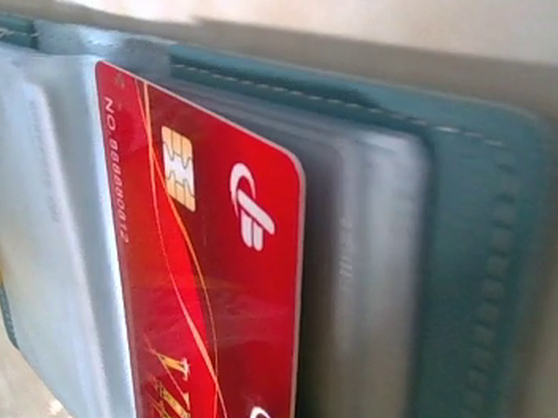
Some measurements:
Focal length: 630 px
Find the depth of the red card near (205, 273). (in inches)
3.8

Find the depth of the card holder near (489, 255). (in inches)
2.6

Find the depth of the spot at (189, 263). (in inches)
3.9

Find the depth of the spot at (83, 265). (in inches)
5.0

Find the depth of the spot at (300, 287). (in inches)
3.1

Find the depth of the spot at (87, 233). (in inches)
4.9

